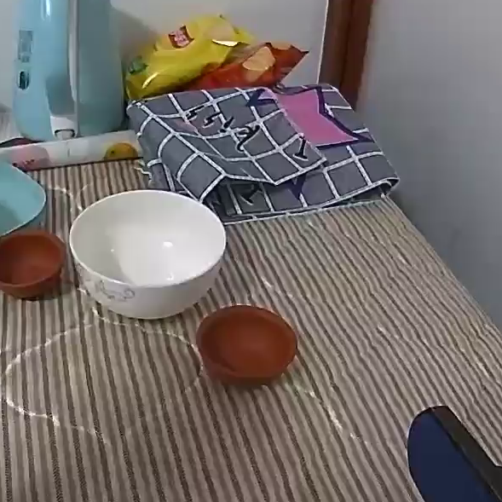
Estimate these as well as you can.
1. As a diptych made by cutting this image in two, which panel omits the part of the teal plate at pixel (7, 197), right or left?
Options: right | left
right
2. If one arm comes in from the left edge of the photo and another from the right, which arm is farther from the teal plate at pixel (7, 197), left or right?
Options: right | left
right
